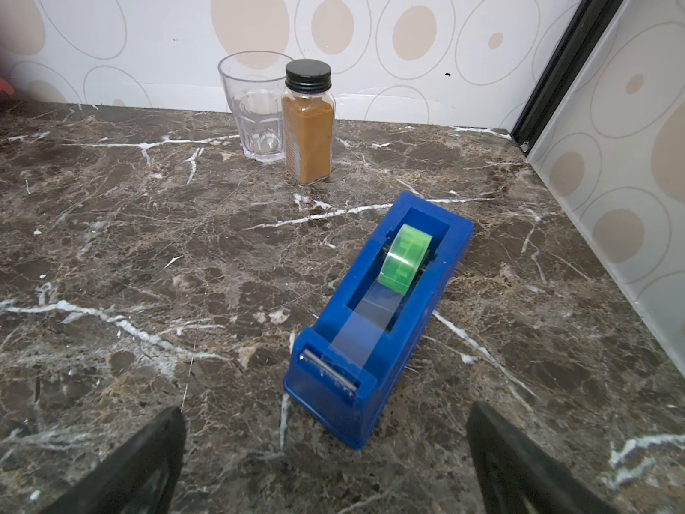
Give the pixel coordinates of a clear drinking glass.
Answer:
(255, 106)

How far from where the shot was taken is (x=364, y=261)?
187mm

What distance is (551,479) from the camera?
0.220ft

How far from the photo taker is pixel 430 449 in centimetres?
18.1

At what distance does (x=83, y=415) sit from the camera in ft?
0.56

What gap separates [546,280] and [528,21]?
0.33 m

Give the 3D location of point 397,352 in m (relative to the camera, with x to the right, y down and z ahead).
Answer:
(0.030, 0.049, 0.161)

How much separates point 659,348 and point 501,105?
1.196 ft

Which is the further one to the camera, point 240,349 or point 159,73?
point 159,73

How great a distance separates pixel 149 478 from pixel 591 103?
0.54 metres

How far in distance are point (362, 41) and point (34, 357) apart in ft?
1.55

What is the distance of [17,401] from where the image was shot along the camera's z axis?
0.17 metres

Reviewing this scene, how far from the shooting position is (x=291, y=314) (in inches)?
8.93

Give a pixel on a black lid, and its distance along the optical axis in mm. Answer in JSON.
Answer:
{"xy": [309, 76], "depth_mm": 250}

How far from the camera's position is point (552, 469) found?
70 millimetres

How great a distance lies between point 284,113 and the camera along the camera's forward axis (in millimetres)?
283

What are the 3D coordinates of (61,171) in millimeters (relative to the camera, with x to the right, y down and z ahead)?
(-318, -91, 305)

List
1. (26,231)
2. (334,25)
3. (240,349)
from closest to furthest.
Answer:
(240,349)
(26,231)
(334,25)

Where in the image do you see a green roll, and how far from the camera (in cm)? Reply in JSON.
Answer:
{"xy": [406, 259], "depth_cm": 17.6}

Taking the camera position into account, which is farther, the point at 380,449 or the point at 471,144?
the point at 471,144
